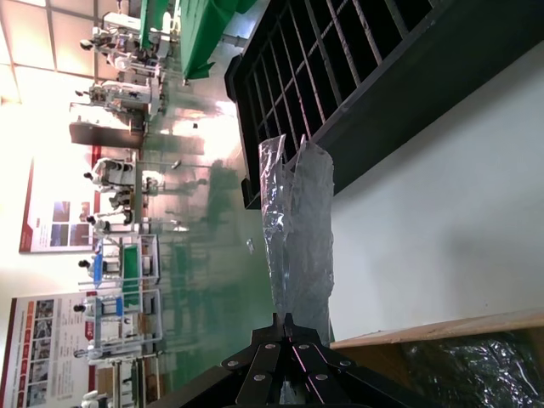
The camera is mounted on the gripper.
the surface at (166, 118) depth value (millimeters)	5784
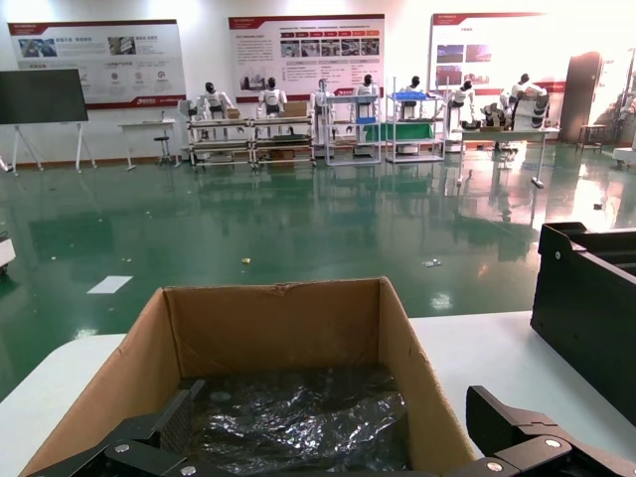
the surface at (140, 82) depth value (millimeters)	6193
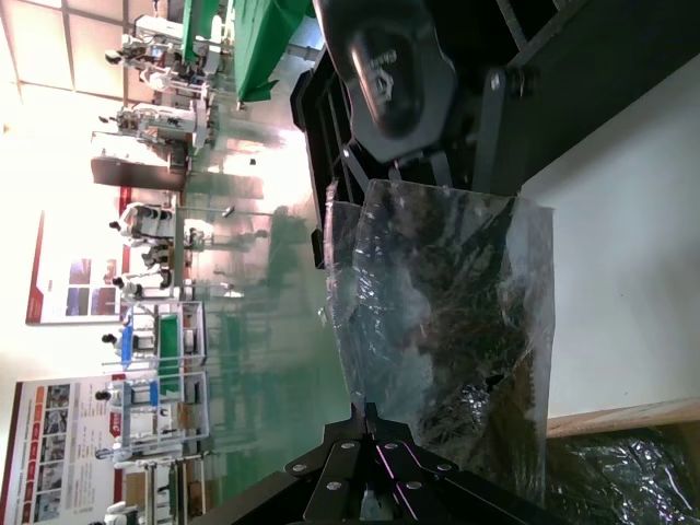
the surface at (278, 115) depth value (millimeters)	3798
